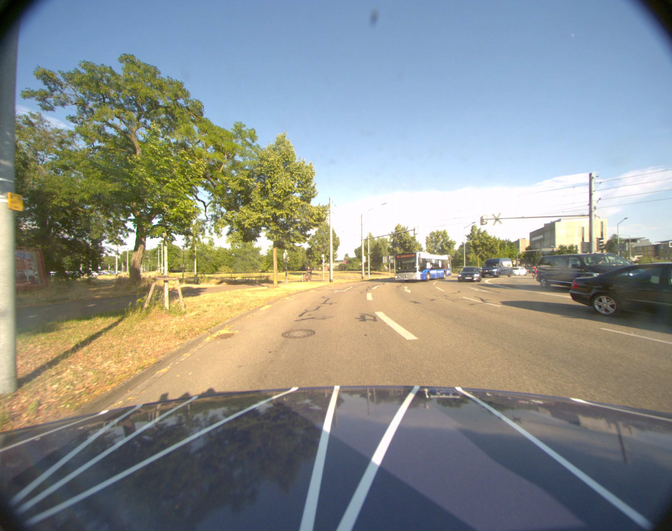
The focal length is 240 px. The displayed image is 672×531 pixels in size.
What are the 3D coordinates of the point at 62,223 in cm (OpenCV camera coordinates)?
(-1859, -300, 1593)

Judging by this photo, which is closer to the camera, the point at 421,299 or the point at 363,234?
the point at 421,299

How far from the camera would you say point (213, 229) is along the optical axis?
58.9 feet

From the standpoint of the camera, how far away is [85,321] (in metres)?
7.06

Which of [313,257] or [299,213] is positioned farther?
[313,257]

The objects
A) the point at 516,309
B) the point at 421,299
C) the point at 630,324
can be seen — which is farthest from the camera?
the point at 421,299

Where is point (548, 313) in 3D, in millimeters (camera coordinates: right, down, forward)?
(7070, 1510, 7883)

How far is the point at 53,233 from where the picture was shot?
16.9m

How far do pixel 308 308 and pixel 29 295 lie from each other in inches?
490

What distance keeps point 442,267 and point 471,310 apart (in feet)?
67.1

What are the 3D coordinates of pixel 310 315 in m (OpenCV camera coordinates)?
(-0.92, 1.66, 8.23)

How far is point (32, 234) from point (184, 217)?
19.8m

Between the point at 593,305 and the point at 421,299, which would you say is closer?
the point at 593,305

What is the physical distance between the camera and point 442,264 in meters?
27.9

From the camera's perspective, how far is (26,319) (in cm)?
761

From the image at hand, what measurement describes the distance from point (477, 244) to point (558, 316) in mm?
45918

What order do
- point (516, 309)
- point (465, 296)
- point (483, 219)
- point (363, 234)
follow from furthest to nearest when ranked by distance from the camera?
point (363, 234) → point (483, 219) → point (465, 296) → point (516, 309)

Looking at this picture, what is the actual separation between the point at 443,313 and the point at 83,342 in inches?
383

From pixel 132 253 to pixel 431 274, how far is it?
1027 inches

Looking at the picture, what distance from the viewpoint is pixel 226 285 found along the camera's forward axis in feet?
73.8

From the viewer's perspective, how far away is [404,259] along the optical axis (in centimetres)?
2367

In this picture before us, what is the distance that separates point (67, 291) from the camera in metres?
15.4

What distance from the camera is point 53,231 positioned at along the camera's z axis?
1686cm
